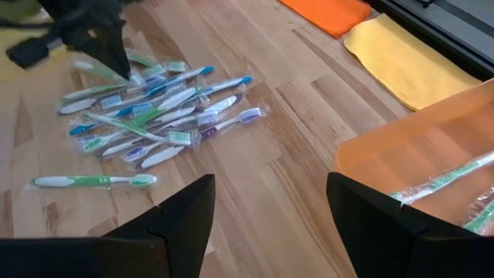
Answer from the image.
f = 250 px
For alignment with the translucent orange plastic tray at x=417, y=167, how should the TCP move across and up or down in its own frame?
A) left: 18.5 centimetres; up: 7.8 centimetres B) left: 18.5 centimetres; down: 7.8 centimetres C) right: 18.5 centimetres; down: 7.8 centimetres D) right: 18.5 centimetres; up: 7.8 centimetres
C
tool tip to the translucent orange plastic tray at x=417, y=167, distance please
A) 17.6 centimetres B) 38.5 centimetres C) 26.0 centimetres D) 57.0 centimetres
C
